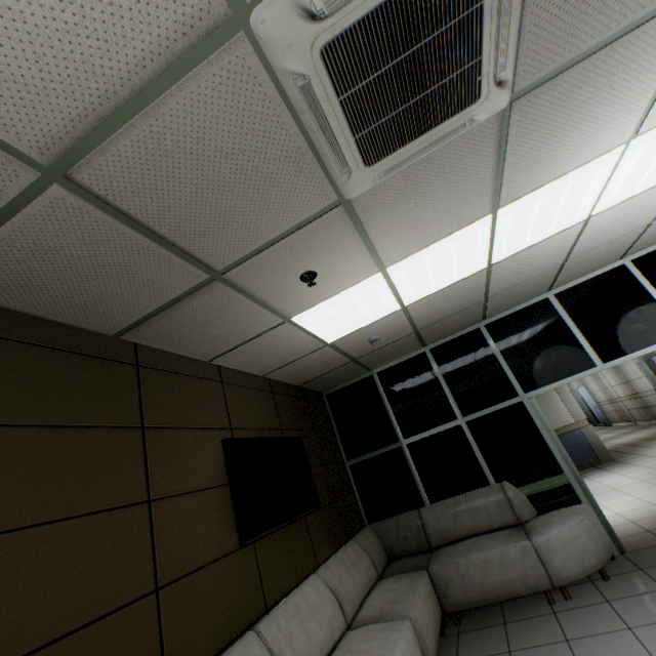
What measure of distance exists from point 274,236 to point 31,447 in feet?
5.80

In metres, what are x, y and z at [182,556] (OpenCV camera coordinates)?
(-0.98, 1.55, 2.23)

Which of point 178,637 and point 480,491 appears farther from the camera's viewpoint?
point 480,491

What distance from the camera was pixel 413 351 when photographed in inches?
217

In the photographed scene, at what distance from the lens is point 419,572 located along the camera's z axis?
12.7ft

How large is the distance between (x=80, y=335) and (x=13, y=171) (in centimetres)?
126

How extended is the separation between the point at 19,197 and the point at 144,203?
18.6 inches

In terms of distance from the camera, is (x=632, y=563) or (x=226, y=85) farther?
(x=632, y=563)

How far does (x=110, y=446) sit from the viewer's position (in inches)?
83.3

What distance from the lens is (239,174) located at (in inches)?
64.6

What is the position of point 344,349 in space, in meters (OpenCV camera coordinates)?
(0.22, 0.28, 4.34)

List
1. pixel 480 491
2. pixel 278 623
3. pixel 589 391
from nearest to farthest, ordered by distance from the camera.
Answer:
pixel 278 623 → pixel 480 491 → pixel 589 391

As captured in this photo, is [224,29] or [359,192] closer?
[224,29]

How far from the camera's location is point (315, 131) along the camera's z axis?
60.3 inches

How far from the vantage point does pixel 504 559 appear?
144 inches

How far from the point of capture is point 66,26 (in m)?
1.01

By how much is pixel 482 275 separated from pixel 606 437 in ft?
45.2

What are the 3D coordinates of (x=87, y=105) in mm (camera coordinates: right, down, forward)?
(-880, -816, 1201)

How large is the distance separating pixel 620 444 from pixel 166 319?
45.0ft

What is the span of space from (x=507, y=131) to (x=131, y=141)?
2025 millimetres

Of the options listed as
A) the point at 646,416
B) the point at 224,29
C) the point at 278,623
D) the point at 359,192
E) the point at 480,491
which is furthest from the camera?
the point at 646,416

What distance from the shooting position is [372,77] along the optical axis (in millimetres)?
1382

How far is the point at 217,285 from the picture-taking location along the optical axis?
2.35m
